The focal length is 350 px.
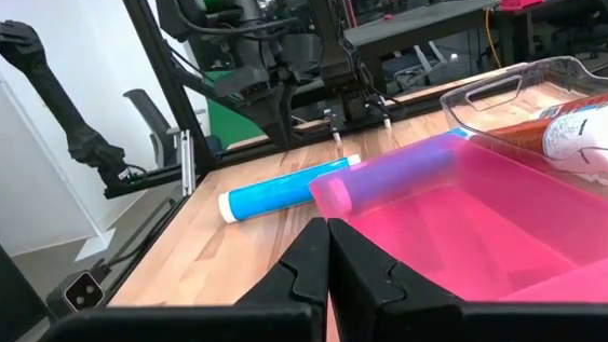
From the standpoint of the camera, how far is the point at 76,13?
111.71 inches

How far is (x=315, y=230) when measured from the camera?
0.09 m

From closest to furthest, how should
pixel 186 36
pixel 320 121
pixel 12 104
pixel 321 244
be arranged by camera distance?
pixel 321 244 → pixel 186 36 → pixel 320 121 → pixel 12 104

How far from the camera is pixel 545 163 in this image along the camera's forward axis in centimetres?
28.8

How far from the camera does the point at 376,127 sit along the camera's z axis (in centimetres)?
72.5

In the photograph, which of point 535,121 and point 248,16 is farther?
point 248,16

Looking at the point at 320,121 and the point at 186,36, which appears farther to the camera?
the point at 320,121

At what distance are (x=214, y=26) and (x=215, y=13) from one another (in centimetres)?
1.4

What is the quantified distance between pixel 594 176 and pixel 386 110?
0.50 metres

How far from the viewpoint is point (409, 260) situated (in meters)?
0.34

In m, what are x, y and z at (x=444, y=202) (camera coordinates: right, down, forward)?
(0.166, 0.037, 0.417)

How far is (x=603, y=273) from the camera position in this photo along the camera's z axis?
20.2 cm

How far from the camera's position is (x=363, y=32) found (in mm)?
1139

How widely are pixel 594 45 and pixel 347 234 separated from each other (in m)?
3.92

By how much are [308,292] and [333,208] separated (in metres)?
0.37

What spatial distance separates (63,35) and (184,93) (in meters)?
2.72

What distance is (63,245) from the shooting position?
2932mm

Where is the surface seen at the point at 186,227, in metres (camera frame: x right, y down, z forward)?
(-0.193, 0.092, 0.569)

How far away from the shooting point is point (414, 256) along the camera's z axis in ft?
1.14

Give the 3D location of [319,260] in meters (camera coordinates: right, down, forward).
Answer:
(0.003, 0.019, 0.075)

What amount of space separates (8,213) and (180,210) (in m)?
2.93

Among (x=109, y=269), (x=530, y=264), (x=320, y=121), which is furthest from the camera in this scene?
(x=320, y=121)

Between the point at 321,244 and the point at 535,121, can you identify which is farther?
the point at 535,121
